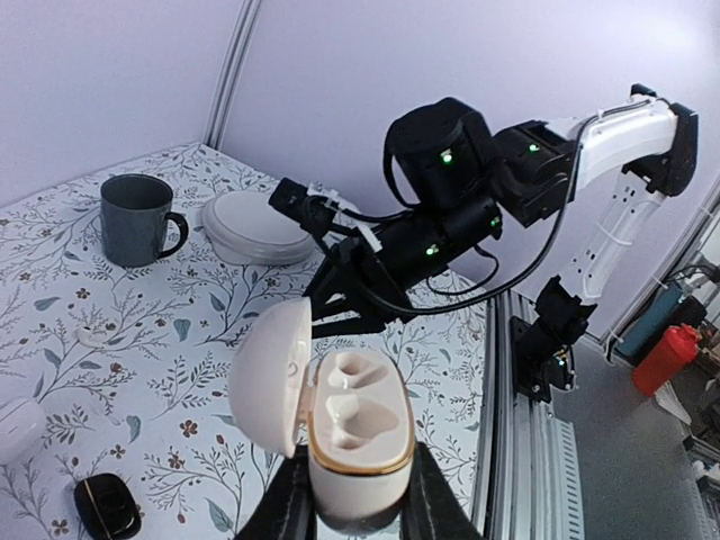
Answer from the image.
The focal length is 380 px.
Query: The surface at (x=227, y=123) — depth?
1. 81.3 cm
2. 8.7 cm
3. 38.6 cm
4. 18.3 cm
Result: 1
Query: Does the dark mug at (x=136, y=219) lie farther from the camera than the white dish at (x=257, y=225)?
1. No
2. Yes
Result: 1
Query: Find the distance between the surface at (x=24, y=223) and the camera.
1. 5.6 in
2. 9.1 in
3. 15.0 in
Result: 3
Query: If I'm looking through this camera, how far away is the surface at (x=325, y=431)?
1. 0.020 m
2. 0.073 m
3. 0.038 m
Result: 2
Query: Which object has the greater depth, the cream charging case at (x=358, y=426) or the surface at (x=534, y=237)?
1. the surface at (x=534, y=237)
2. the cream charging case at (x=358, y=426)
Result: 1
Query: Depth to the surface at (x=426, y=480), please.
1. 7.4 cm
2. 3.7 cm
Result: 1
